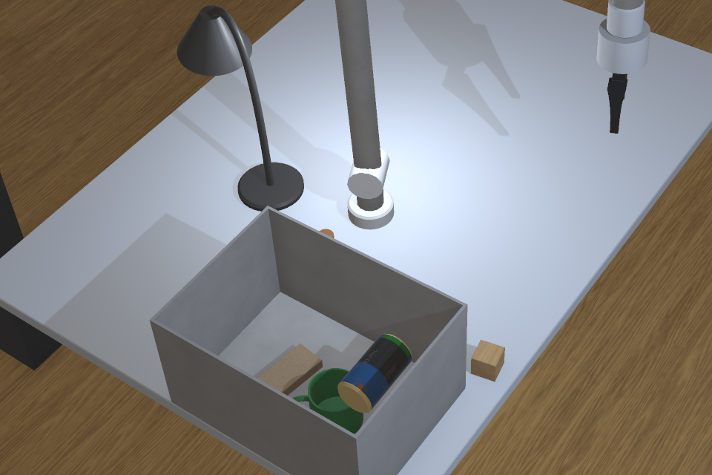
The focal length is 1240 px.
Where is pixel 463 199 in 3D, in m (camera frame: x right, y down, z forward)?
(0.209, -0.074, 2.410)

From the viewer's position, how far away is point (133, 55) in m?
4.074

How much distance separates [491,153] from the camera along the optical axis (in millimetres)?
2494

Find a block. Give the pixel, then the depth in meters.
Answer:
(487, 360), 2.086 meters

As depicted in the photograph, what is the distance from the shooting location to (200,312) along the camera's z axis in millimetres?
2063

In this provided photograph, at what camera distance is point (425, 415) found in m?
1.989

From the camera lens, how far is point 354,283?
2.096 metres

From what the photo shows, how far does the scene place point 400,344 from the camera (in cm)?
198.8

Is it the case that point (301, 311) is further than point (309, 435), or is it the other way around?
point (301, 311)

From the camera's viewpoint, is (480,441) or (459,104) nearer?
(459,104)

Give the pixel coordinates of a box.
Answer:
(292, 369)

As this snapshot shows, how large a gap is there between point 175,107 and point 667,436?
1822mm

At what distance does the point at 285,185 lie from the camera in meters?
2.435

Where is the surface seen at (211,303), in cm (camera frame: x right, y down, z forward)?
(-24.2, 11.1, 208.2)

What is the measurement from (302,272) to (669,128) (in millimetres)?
855

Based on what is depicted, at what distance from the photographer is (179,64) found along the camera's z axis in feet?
13.213

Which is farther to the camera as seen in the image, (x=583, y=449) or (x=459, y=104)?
(x=583, y=449)

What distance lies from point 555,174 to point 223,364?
87.2 cm

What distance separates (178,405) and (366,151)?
0.559 metres
